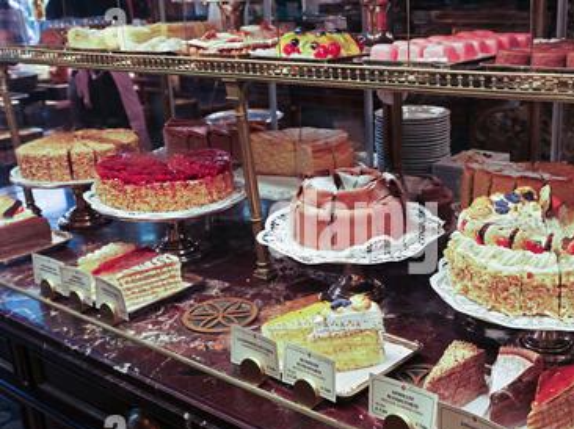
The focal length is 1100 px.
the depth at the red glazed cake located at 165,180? 1.85 m
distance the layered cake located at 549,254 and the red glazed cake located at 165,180 0.72 m
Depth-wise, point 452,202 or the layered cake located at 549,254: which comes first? the layered cake located at 549,254
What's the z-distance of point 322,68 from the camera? 1.59 m
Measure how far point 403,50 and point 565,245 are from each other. 0.35 m
